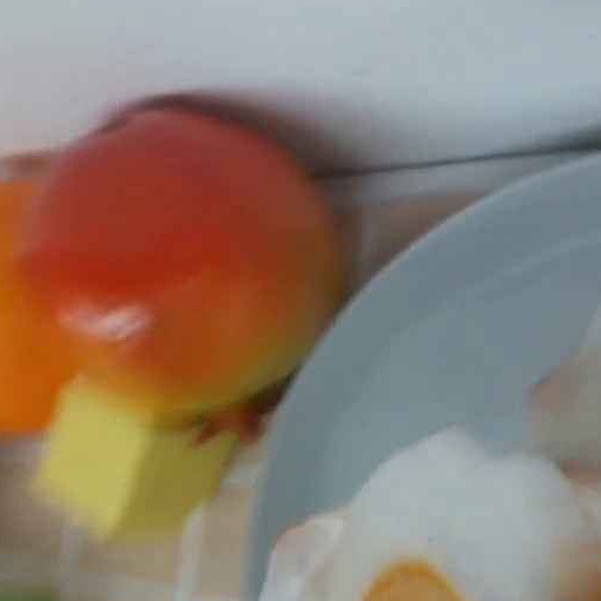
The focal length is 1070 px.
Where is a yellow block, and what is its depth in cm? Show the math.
Location: (130, 473)
Endpoints: (47, 445), (207, 500)
Span in the image = √((207 - 47)² + (500 - 445)²) = 169 px
Actual span ≈ 4.7 cm
Distance from the camera = focal length × actual span / span in the image = 1070 × 4.7 / 169 = 29.8 cm
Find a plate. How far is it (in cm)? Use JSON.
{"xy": [438, 349], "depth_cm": 25.5}
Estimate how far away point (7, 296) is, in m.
0.280
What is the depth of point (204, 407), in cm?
26.0
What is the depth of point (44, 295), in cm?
24.7
